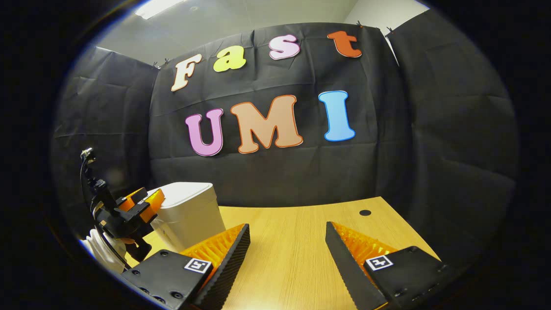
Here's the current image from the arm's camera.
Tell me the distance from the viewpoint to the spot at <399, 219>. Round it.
The spot at <399, 219> lies at roughly 44 centimeters from the camera.
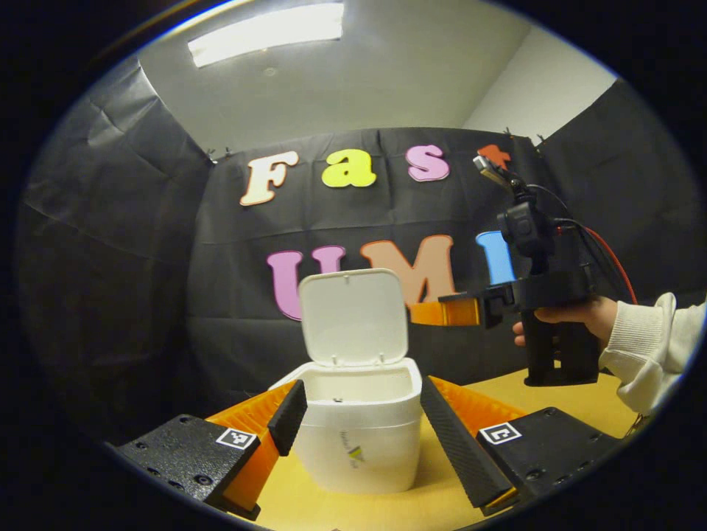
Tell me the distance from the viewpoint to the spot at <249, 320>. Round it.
The spot at <249, 320> lies at roughly 80 centimeters from the camera.
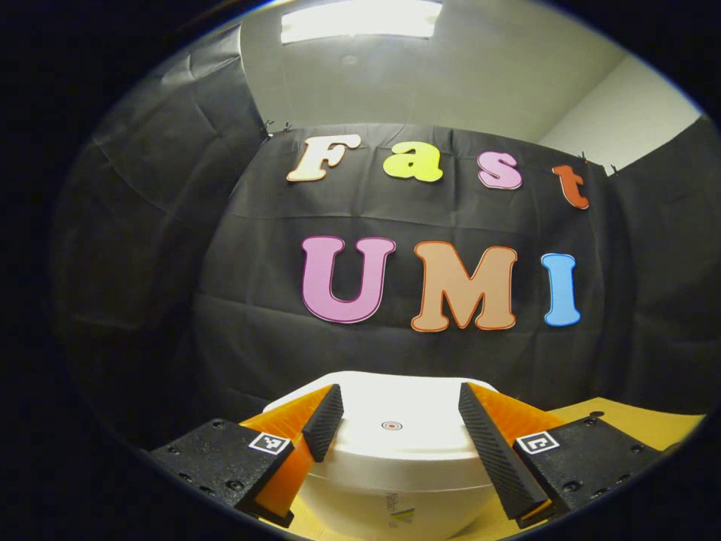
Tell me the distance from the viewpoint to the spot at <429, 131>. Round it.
The spot at <429, 131> lies at roughly 84 centimeters from the camera.
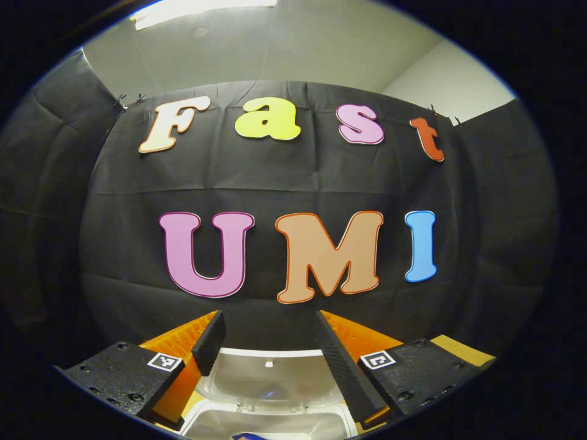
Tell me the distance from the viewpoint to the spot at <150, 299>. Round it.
The spot at <150, 299> lies at roughly 45 centimeters from the camera.
